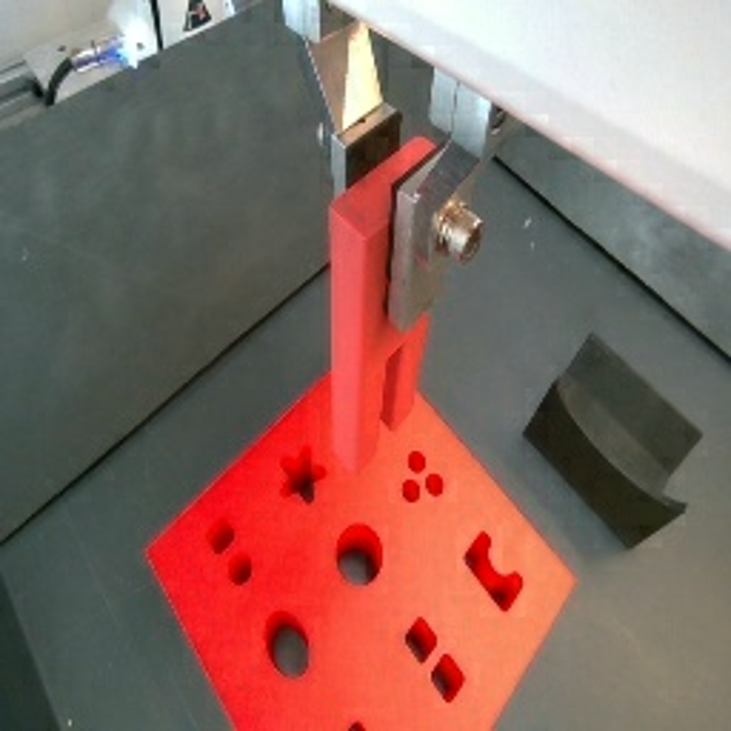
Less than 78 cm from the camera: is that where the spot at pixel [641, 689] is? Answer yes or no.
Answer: Yes.
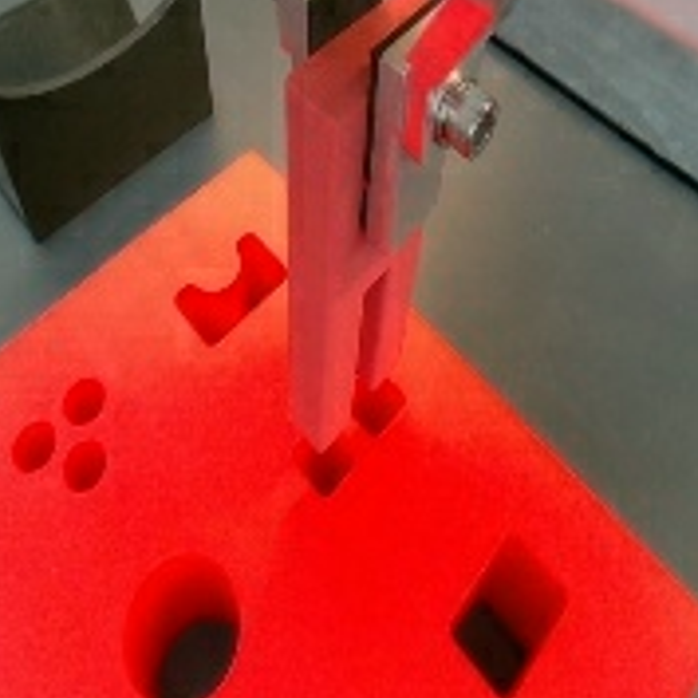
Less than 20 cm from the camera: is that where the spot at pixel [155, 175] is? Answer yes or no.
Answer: No.
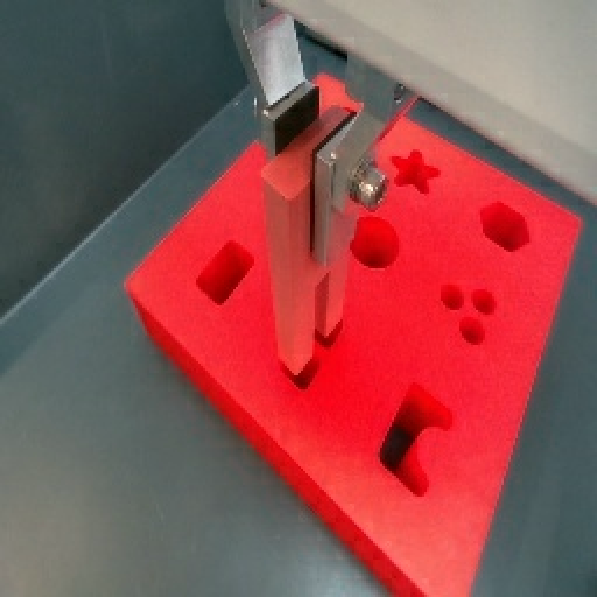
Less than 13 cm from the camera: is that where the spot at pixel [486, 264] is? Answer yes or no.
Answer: No.
